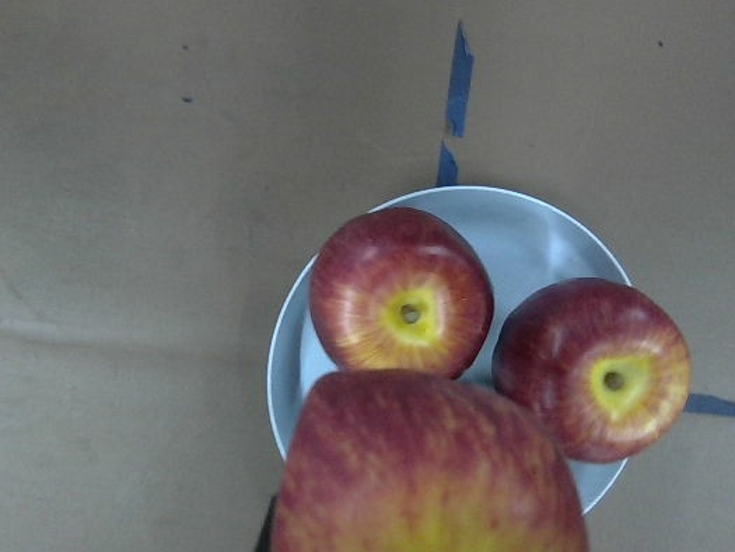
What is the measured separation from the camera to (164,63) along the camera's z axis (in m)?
0.304

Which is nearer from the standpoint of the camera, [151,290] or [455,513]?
[455,513]

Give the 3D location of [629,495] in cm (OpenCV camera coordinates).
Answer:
(13.6, 11.4, 33.7)

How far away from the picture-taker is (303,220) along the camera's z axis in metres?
0.314

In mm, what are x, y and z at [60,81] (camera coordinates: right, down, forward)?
(-142, -90, 303)

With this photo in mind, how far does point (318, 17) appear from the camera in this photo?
0.306m

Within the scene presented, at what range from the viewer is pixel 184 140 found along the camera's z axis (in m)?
0.308

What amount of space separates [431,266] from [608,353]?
7.9 cm

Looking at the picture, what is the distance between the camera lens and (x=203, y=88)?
30.6cm

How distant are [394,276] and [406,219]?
0.083 feet

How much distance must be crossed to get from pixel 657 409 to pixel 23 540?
30.6cm

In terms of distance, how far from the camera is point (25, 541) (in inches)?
12.66

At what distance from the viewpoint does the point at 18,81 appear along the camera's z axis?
30.2 centimetres

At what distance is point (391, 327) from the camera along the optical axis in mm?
248

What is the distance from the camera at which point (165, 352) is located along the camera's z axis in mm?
317

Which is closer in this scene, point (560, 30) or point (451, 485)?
point (451, 485)

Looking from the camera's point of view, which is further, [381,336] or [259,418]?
[259,418]

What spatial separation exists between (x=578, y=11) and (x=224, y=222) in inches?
7.69

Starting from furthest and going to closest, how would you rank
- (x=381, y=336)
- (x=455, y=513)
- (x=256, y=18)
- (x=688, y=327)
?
(x=688, y=327), (x=256, y=18), (x=381, y=336), (x=455, y=513)

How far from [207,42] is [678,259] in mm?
251

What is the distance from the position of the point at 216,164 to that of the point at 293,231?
48 millimetres

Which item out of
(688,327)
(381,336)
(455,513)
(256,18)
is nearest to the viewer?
(455,513)

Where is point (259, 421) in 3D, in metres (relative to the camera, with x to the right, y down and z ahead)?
(-0.054, 0.072, 0.322)
